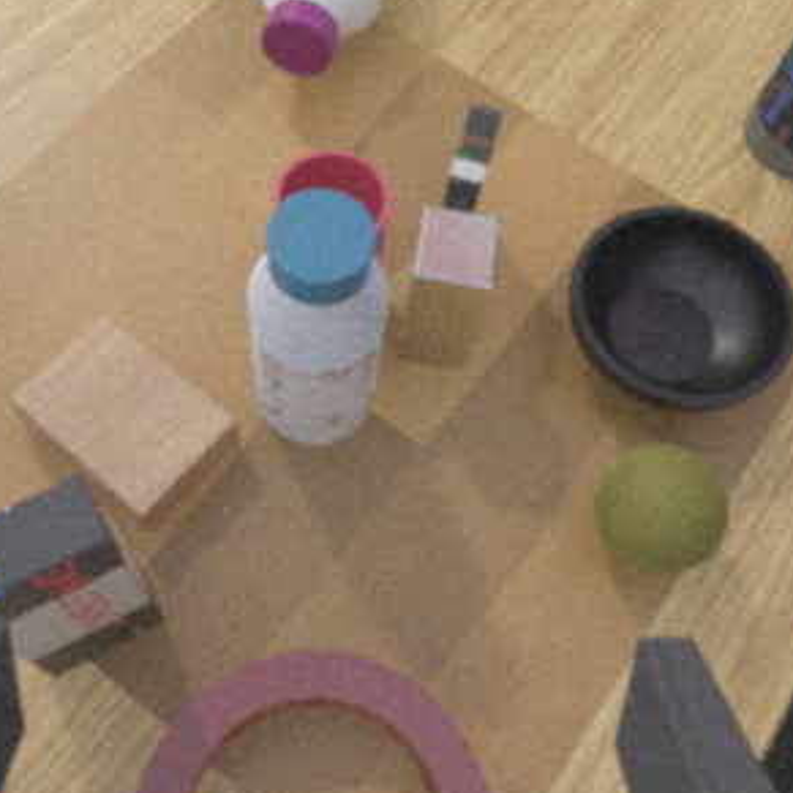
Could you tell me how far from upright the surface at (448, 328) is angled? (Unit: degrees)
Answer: about 0 deg
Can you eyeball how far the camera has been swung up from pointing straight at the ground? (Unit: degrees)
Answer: about 24 deg
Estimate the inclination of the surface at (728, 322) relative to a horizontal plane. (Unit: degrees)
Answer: about 32 deg
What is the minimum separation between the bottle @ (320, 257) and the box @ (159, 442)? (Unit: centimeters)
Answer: about 1.2cm
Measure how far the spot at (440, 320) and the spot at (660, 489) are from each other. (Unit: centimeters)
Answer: about 9.1cm
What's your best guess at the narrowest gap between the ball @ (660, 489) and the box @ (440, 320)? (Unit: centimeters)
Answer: about 6.3cm
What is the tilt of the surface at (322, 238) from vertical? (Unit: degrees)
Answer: about 90 deg
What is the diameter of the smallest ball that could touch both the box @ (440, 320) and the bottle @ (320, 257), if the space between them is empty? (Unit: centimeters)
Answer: about 1.2cm
